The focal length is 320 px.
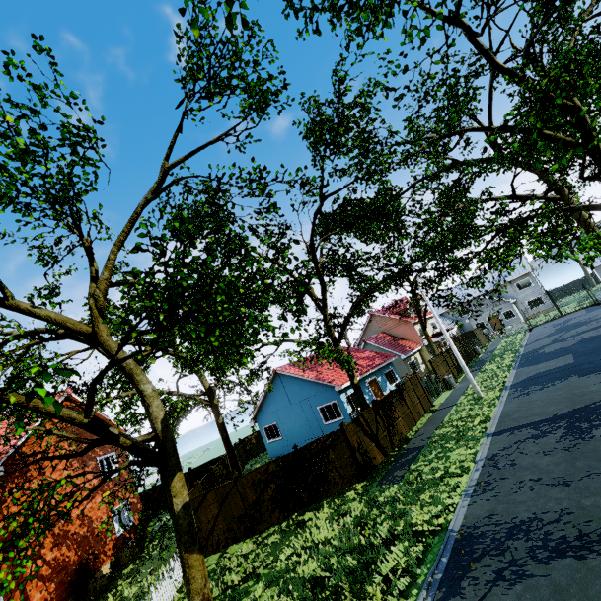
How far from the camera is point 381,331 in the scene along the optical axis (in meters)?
39.9

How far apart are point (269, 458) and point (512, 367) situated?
21240mm

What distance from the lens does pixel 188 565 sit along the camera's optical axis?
617 cm

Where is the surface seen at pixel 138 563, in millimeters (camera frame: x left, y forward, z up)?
(8236, 15654, -13375)

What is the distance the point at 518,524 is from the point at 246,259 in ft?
29.7

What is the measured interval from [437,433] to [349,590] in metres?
10.0

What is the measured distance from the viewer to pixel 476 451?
12.5 meters

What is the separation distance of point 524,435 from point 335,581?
349 inches

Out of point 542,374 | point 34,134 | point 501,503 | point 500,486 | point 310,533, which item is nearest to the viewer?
point 34,134

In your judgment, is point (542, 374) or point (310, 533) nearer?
point (310, 533)

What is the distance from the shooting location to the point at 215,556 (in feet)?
42.3

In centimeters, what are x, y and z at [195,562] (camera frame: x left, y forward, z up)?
(211, 621, -528)

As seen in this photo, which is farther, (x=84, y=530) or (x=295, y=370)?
(x=295, y=370)

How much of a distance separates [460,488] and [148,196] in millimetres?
13035

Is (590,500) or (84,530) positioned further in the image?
(84,530)

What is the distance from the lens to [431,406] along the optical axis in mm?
22118

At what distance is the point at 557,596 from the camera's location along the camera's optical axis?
5.55 meters

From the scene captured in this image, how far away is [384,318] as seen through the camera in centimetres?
3952

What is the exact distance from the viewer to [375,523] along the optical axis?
10.3 meters

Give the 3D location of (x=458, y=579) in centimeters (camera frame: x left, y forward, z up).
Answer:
(-345, 682, -612)

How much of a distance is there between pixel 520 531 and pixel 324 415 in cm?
1730

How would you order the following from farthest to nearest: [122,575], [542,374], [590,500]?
[542,374] → [122,575] → [590,500]

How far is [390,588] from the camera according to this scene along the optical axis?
7.41 meters
